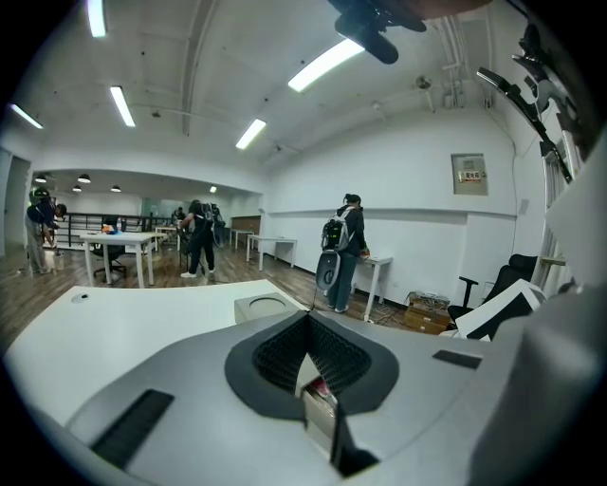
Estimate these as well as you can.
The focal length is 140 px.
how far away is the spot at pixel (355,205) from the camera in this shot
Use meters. 1.707 meters
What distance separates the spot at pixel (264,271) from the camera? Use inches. 119.5 inches
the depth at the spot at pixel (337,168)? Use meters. 2.579 meters
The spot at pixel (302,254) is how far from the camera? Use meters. 3.408 meters
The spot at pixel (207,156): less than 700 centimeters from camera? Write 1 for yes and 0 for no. 1
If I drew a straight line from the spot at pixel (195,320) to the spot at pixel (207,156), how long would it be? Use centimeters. 457.4 centimeters
